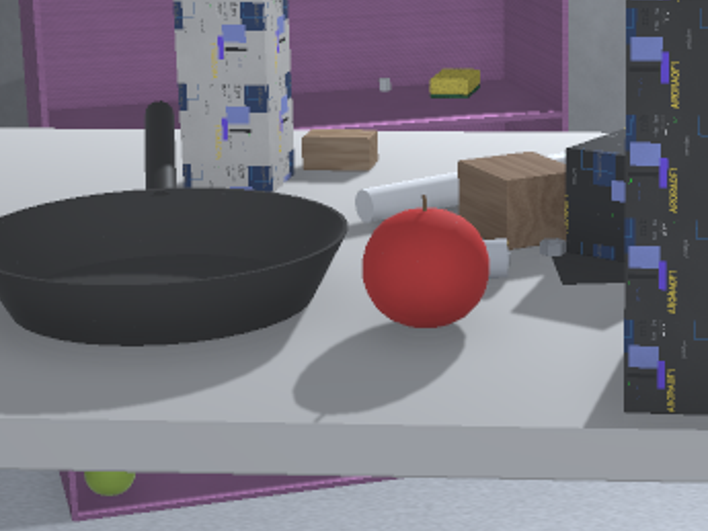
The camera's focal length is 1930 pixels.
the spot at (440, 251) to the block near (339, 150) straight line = 460 mm
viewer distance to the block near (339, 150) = 1591 mm
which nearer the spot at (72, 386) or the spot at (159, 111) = the spot at (72, 386)
